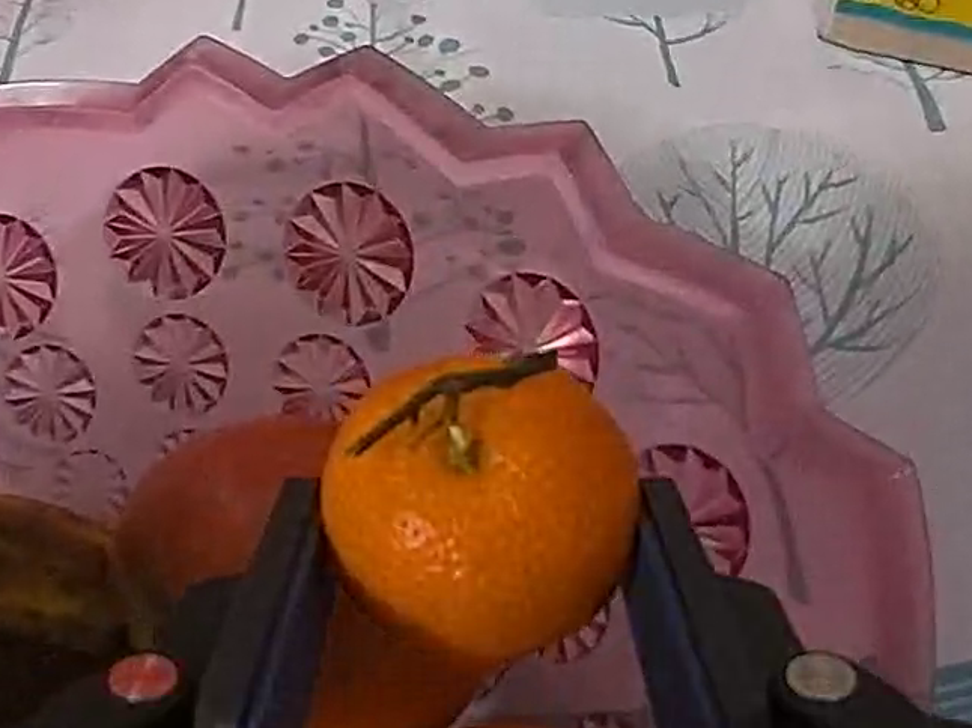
Prompt: Drag the tray at (775,369) horizontally toward the nearest side edge of the frame. Which of its sides is at the back, left or right?
Response: left

Prompt: Turning the picture 90 degrees anticlockwise into portrait, which half would hold the tray at (775,369), the top or bottom?
Response: top

